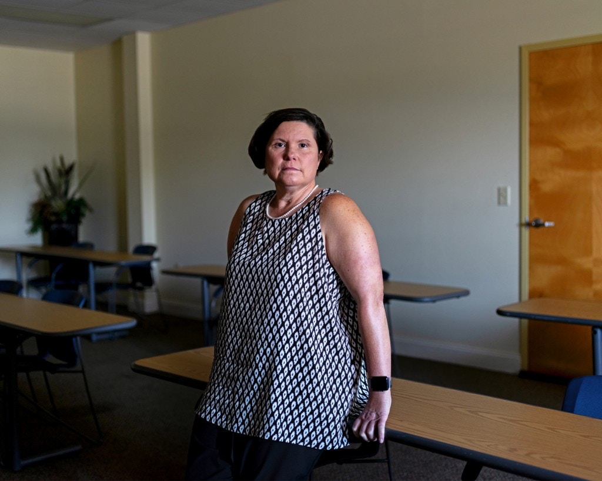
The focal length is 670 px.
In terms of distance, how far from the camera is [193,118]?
707cm

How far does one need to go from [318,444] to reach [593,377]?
0.90m

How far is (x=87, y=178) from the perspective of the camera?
8.52 meters

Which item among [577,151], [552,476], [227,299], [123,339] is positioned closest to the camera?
[552,476]

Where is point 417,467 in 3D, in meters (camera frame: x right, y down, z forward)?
(0.56, 1.09, 3.21)

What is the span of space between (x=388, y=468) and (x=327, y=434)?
1.43 m

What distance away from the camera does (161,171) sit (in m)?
7.50

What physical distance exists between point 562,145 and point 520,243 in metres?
0.72

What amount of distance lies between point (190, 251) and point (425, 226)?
296cm

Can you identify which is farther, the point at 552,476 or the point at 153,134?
the point at 153,134

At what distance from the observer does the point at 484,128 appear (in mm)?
4840

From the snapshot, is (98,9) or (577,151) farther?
(98,9)

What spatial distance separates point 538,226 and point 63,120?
20.5 ft

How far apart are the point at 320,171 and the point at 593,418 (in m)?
0.97

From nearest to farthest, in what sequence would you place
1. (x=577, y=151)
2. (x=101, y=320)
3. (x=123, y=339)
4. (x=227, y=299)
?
(x=227, y=299)
(x=101, y=320)
(x=577, y=151)
(x=123, y=339)

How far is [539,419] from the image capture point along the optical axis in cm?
173

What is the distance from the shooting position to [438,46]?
5039mm

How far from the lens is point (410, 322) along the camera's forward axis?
5.42m

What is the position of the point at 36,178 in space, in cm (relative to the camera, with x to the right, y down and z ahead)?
(-326, -76, 827)

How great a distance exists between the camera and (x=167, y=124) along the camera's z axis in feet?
24.2

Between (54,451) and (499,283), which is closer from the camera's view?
(54,451)

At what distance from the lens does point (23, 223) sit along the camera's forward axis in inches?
322

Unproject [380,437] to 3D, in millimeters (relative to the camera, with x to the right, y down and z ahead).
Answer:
(190, 470, 1596)
